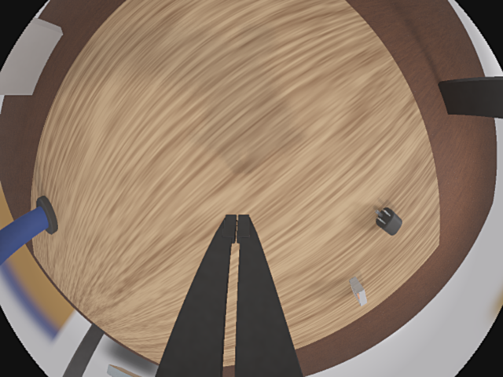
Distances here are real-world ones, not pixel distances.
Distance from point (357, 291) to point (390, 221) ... 5 in
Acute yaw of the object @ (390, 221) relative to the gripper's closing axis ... 30°
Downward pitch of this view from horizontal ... 74°
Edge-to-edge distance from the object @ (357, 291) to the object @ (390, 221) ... 4 in
